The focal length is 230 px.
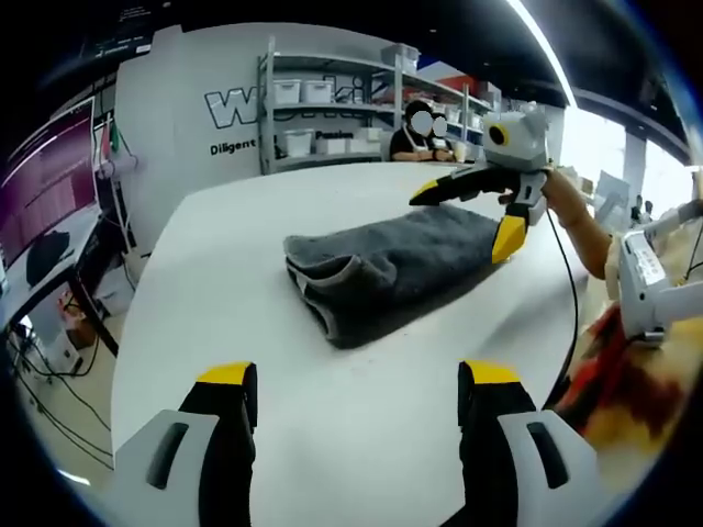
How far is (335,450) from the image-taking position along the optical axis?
12.1cm

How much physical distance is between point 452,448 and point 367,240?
0.271m

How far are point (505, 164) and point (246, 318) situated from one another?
0.350m

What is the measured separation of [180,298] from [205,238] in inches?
7.76

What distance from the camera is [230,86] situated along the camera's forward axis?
1.718 metres

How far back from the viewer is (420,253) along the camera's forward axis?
0.833 ft

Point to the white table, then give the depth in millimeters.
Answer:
(220,275), 298 millimeters

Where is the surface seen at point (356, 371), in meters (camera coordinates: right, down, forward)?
(0.001, 0.091, 0.181)

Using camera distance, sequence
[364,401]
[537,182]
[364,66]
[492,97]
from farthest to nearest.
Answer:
[492,97], [364,66], [537,182], [364,401]

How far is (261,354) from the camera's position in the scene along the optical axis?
192mm

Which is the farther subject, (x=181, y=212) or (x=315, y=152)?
(x=315, y=152)

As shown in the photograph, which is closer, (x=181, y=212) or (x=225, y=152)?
(x=181, y=212)

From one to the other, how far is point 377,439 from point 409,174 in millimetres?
985

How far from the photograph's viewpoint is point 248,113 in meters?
2.013

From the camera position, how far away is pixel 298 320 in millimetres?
232

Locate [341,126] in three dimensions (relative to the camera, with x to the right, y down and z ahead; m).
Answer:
(-0.196, -1.812, 2.709)

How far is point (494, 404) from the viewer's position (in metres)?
0.061

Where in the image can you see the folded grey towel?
(386, 273)

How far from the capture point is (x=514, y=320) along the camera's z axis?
0.725 ft
